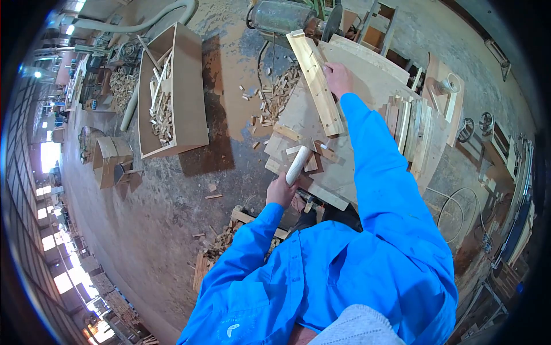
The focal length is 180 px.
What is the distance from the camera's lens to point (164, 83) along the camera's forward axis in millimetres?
1302

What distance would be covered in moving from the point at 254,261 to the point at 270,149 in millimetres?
378

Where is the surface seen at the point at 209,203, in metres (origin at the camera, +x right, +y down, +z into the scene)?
(-0.697, 0.309, 1.720)

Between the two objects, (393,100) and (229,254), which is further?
(393,100)

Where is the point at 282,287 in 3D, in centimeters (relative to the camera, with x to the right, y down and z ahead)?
(1.1, 19.3, 25.6)

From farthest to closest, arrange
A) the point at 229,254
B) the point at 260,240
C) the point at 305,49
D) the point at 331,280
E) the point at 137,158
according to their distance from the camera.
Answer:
the point at 137,158 > the point at 305,49 > the point at 260,240 > the point at 229,254 > the point at 331,280

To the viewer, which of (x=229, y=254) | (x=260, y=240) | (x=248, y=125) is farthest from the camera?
(x=248, y=125)

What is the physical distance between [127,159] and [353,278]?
291.2 centimetres

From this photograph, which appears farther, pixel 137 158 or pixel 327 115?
pixel 137 158

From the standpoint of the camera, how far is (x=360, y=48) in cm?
49.5

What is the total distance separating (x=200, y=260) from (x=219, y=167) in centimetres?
88.3

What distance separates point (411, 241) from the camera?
16.8cm

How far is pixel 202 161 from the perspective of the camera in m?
1.66

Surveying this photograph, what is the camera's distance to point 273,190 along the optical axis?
1.901 feet

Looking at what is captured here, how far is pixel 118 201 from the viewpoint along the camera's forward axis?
2.35 meters

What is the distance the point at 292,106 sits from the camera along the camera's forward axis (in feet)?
1.91

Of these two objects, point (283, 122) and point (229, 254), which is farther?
point (283, 122)

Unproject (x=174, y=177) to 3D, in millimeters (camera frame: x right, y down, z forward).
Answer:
(-1177, 45, 1810)

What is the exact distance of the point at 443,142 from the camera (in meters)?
0.45

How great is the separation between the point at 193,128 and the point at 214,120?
21.4 cm

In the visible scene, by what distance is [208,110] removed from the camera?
5.165ft

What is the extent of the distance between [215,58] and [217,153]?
103.6 centimetres

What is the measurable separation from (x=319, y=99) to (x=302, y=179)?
0.28 m
